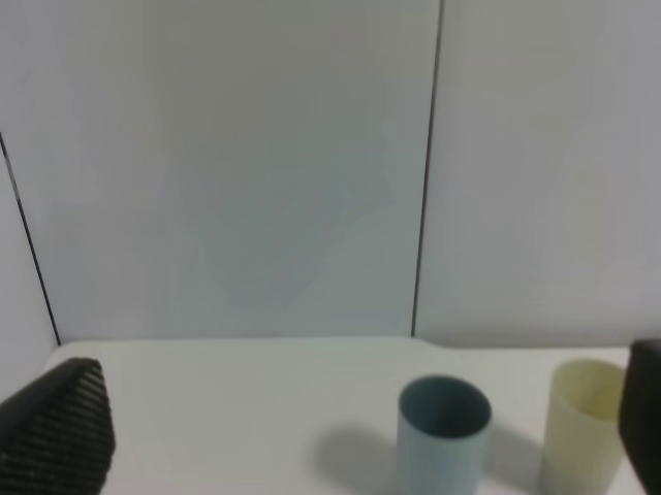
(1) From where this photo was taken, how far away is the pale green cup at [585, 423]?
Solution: 43.5 centimeters
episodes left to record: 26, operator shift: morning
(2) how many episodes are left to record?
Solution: 26 episodes
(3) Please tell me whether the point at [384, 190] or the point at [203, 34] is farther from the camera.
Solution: The point at [384, 190]
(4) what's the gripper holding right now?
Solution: it isn't holding anything; the fingers are open and empty.
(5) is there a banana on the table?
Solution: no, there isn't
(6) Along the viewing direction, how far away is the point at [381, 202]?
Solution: 63.0 centimeters
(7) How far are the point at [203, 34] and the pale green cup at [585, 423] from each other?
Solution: 43.0 centimeters
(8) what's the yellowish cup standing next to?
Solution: a blue-grey cup
